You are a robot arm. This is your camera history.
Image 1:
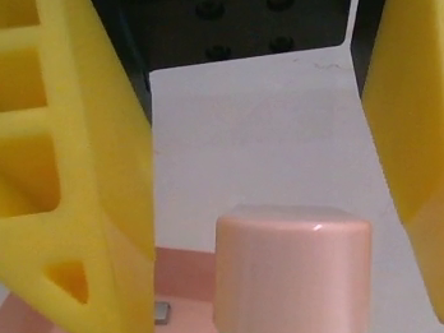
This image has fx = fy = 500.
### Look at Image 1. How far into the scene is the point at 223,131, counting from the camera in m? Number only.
0.432

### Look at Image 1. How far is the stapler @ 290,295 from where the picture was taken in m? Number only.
0.059

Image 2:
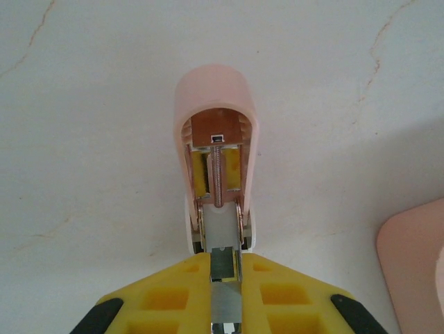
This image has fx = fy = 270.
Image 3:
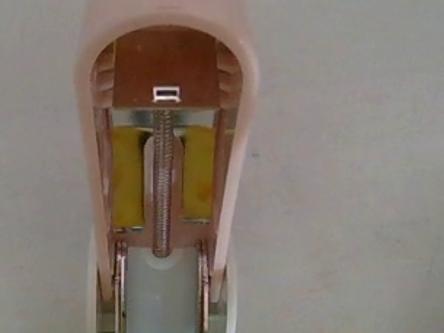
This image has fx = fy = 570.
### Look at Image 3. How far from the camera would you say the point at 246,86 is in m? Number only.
0.068

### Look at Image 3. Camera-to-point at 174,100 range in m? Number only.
0.070

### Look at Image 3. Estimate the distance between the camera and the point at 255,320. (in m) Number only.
0.127

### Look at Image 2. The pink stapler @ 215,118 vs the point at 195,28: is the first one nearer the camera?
yes

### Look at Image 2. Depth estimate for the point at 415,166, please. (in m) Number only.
0.135

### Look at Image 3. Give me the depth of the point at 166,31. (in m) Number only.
0.067

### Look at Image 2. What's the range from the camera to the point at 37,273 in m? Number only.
0.125

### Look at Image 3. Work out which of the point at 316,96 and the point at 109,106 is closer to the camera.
point at 109,106

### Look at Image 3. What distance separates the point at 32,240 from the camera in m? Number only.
0.123

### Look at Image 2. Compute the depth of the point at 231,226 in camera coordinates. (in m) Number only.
0.099

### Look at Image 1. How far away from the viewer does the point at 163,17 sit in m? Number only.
0.114

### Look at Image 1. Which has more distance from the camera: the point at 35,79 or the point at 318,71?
point at 318,71

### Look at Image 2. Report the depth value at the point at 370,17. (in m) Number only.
0.136

